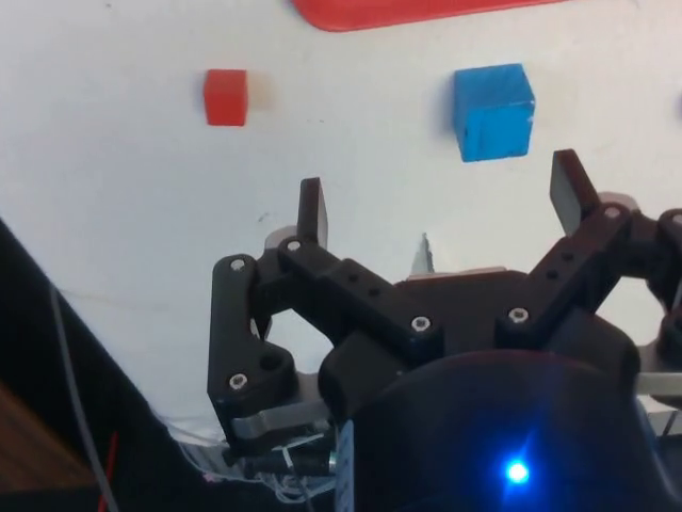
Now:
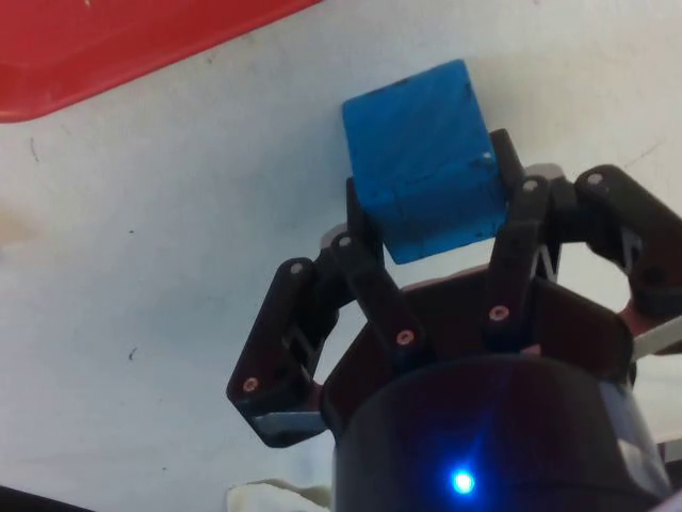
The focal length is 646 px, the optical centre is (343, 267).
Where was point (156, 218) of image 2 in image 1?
[340, 115]
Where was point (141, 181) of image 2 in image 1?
[347, 89]
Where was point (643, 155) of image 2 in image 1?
[602, 148]
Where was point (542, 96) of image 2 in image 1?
[564, 96]
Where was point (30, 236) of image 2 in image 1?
[267, 107]
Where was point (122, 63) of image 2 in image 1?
[391, 15]
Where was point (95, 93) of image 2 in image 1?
[373, 26]
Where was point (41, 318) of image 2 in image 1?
[230, 170]
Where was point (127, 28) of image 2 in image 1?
[397, 0]
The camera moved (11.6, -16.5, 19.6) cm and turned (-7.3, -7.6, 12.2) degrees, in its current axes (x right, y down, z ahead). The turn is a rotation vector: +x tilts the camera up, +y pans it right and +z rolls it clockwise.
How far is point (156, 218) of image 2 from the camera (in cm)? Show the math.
In image 1: (340, 115)
Lens distortion: small
Corrected for the turn = (340, 115) rotated by (7.3, 7.6, -12.2) degrees = (384, 19)
Parallax in x = 384 - 156 = 228 px
Pixels from centre = 384 - 343 = 41 px
Depth = (focal length * move right - pixels from centre * move ahead) / parallax = (646 * 11.6 - 41 * 19.6) / 228 = (7493.6 - 803.6) / 228 = 6690 / 228 = 29.3 cm
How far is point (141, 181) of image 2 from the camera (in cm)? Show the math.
In image 1: (347, 89)
Lens distortion: small
Corrected for the turn = (347, 89) rotated by (7.3, 7.6, -12.2) degrees = (386, -10)
Parallax in x = 386 - 141 = 245 px
Pixels from centre = 386 - 343 = 43 px
Depth = (focal length * move right - pixels from centre * move ahead) / parallax = (646 * 11.6 - 43 * 19.6) / 245 = (7493.6 - 842.8) / 245 = 6650.8 / 245 = 27.1 cm
